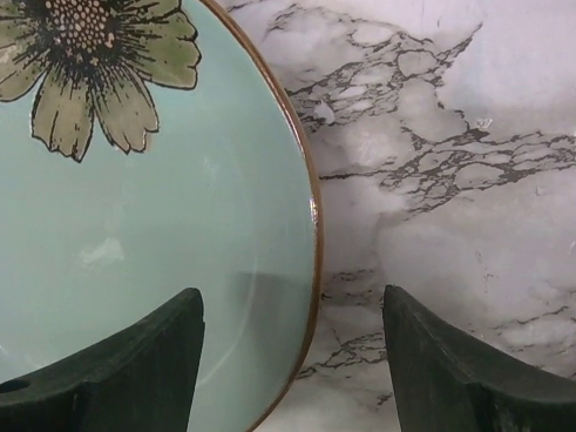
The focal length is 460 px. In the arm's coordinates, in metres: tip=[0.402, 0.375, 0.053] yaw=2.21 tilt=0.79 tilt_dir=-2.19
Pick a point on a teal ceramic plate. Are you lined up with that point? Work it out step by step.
Teal ceramic plate: pixel (121, 164)
Spot straight below the gripper: (299, 293)
Gap right in the image ≈ -0.074 m
Gap up in the image ≈ 0.044 m
Image right, in the arm's axes = (cos(yaw), sin(yaw)) = (cos(2.21), sin(2.21)) = (-0.597, 0.803)
Image up, in the arm's axes = (-sin(yaw), cos(yaw)) = (-0.803, -0.597)
Move = gap right × image right + gap up × image up = -0.074 × (-0.597, 0.803) + 0.044 × (-0.803, -0.597) = (0.009, -0.086) m
New position = tip + move = (0.402, 0.375) + (0.009, -0.086) = (0.411, 0.289) m
Length of the move = √(0.009² + (-0.086)²) = 0.086 m
Lined up (within 0.02 m)? 0.086 ≥ 0.02, so no
